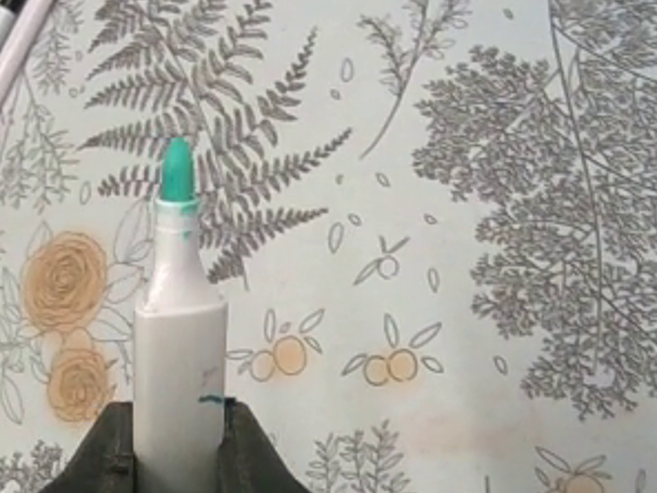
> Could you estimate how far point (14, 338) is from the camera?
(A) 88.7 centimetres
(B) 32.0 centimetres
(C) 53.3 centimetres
B
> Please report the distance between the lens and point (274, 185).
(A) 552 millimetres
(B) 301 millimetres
B
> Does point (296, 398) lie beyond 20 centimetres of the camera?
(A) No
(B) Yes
B
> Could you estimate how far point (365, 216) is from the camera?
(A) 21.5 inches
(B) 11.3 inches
B
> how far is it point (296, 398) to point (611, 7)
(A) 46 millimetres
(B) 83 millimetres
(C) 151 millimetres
C
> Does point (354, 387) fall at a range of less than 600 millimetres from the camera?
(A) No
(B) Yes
B
